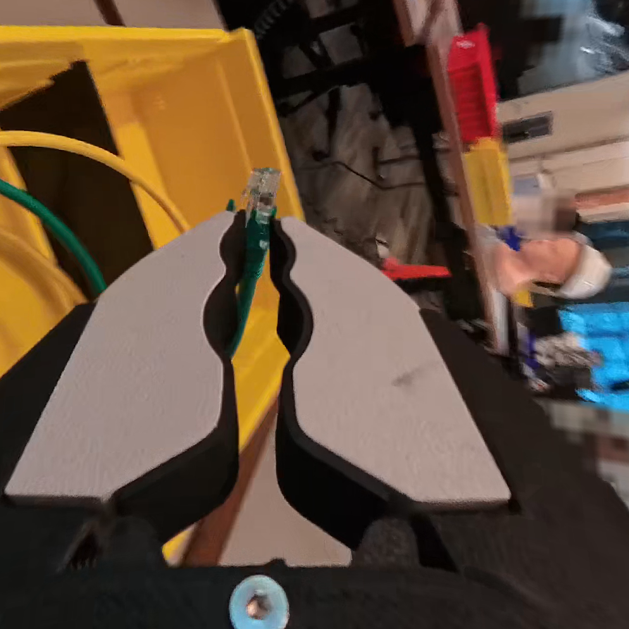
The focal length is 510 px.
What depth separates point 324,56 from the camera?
234.0cm

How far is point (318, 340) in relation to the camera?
0.089m

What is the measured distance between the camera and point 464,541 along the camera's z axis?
0.066m

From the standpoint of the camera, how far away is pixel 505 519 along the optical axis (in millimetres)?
68

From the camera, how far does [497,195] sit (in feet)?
5.659

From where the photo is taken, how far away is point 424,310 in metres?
0.098

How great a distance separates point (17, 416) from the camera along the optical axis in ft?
0.236

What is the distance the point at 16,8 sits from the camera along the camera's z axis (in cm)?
26.5
